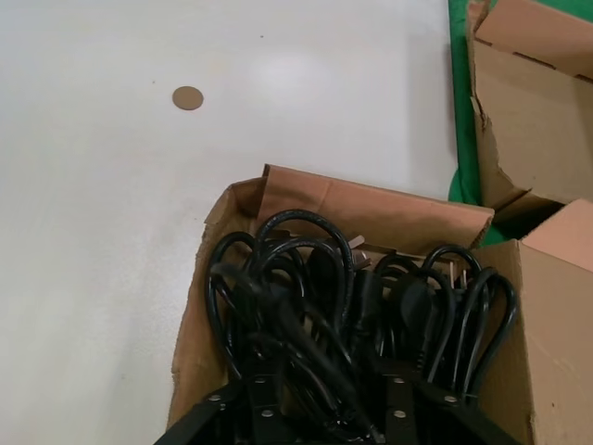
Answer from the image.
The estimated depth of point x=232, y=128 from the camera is 31.6 centimetres.
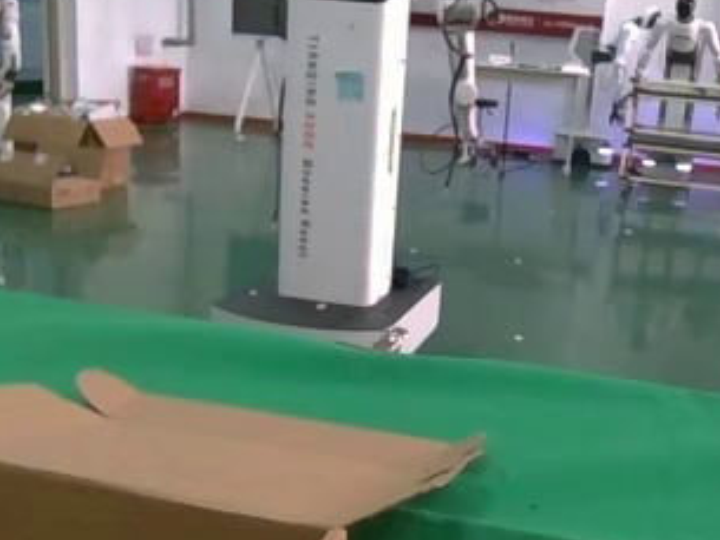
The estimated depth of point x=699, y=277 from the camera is 402.8 centimetres.
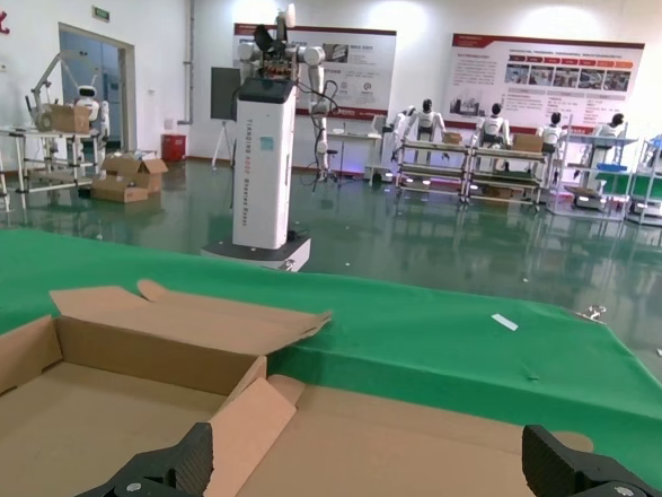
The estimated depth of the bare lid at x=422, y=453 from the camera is 39.0 centimetres.
